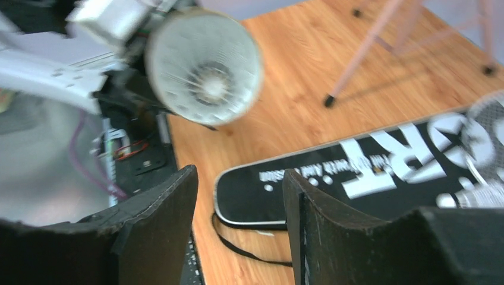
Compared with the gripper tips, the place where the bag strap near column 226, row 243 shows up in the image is lower.
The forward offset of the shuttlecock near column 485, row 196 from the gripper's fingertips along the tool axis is 9.8 centimetres.
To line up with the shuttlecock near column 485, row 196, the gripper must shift right.
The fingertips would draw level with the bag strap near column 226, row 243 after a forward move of 5.4 centimetres.
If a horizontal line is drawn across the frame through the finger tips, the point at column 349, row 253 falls below it.
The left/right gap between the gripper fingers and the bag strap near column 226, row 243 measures 3.1 centimetres left.
